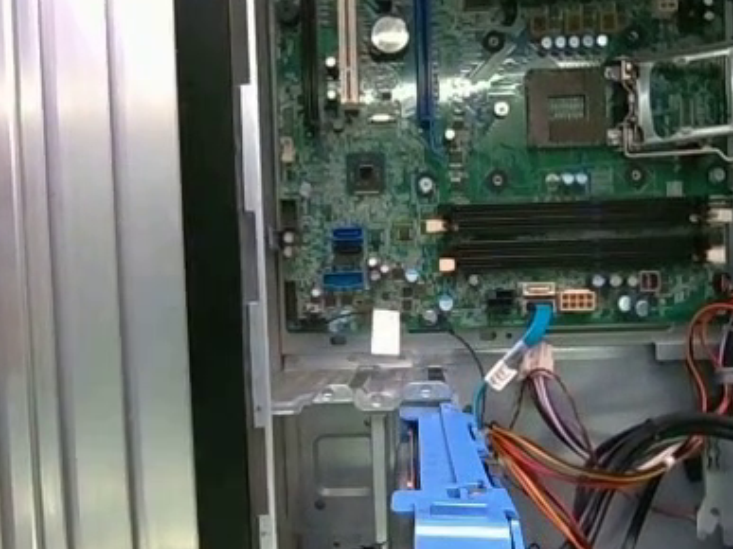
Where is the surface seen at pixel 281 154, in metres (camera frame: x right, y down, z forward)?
(-0.047, -0.066, 0.420)

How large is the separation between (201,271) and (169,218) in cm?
19.1

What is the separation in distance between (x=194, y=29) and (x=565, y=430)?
26.4 centimetres

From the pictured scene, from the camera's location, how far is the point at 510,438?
372 mm

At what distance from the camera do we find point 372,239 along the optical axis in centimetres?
41.5

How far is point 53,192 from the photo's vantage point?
44.6 cm

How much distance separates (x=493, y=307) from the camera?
1.334 feet

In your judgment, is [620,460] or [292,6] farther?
[292,6]

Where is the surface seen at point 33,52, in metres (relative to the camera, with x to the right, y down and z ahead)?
(-0.193, -0.129, 0.447)

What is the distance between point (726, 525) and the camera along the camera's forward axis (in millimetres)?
358

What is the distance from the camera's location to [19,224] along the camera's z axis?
447 millimetres

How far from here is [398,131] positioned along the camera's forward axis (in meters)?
0.417

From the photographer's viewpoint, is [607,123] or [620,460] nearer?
[620,460]

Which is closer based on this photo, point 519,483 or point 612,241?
point 519,483

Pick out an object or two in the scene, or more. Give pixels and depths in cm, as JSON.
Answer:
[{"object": "disk", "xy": [455, 515], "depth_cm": 13.7}, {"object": "open computer case", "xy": [256, 231], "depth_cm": 26.7}, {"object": "ribbed metal desk", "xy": [55, 423], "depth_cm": 44.4}]

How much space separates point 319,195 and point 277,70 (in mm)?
73

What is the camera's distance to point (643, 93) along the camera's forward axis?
1.308 ft

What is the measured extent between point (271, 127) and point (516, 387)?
0.643 ft
